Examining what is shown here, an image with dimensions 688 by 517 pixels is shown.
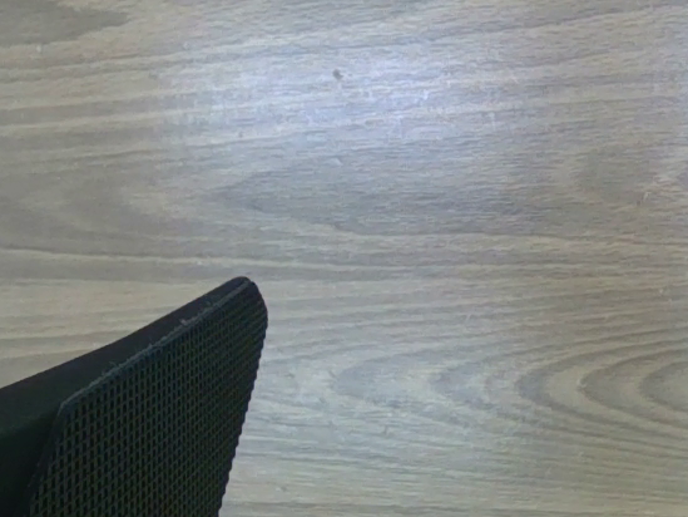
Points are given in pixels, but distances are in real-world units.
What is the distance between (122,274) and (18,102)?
2.93 inches

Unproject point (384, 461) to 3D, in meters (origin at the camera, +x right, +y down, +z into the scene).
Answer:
(0.015, 0.070, 0.294)

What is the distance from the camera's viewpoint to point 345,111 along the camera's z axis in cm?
28.4

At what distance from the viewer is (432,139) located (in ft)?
0.898

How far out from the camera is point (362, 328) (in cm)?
29.1

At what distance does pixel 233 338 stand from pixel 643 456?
0.570 feet

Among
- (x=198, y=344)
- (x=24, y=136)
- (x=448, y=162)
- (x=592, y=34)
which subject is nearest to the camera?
(x=198, y=344)

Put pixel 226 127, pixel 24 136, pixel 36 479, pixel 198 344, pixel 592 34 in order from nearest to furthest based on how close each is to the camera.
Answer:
pixel 36 479
pixel 198 344
pixel 592 34
pixel 226 127
pixel 24 136

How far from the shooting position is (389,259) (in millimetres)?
285

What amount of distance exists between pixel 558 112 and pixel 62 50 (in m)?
0.182

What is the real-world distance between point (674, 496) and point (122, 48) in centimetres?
24.7

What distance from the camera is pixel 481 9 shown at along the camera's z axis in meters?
0.263

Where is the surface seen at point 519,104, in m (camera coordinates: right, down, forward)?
(0.057, -0.051, 0.262)

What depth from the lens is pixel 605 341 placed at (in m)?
0.262

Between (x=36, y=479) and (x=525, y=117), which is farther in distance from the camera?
(x=525, y=117)

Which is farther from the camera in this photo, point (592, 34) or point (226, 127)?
point (226, 127)

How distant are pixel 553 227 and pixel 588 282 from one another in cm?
2.2

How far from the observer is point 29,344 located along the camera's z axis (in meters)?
0.338

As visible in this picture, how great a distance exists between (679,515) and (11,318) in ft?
0.826

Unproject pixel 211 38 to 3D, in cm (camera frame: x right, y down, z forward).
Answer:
(-4.5, -7.8, 29.8)

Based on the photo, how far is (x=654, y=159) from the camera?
9.79 inches

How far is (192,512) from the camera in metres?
0.130

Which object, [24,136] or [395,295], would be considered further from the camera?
[24,136]
